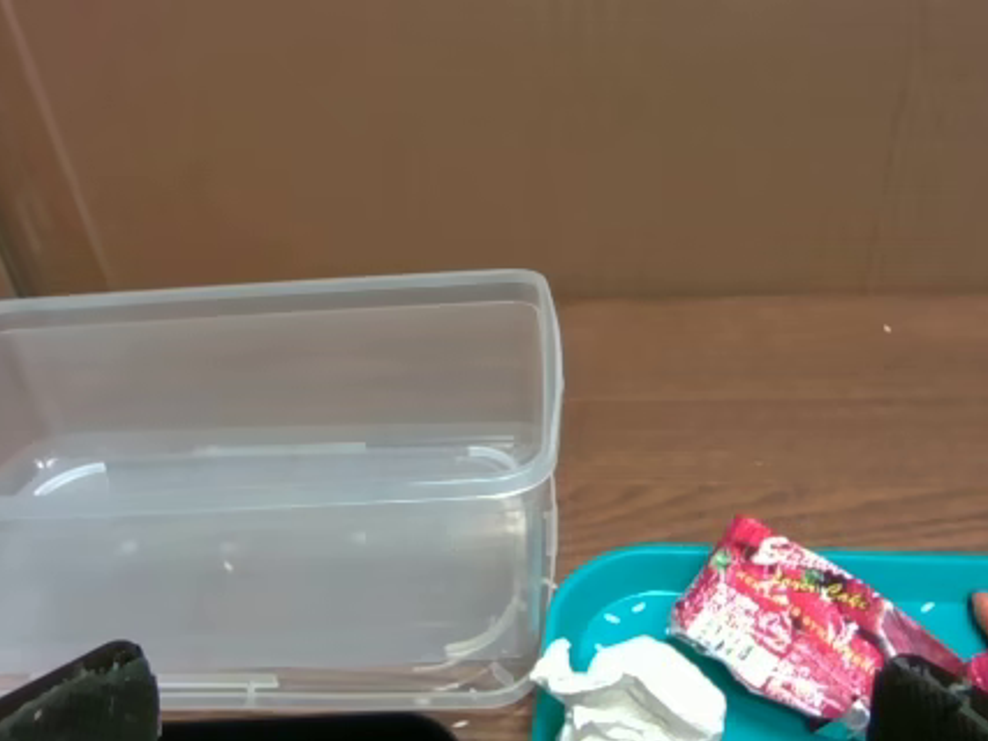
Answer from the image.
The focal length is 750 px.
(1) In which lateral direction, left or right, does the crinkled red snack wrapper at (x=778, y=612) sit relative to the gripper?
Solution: Right
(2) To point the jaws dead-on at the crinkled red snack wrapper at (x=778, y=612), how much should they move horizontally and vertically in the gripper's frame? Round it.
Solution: Right 10 cm, down 12 cm
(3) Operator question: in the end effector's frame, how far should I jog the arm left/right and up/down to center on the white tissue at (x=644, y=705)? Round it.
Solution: Right 4 cm, down 12 cm
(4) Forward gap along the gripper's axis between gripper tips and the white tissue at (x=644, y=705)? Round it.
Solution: 11 cm
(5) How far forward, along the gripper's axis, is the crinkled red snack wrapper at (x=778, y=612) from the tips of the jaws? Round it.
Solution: 16 cm
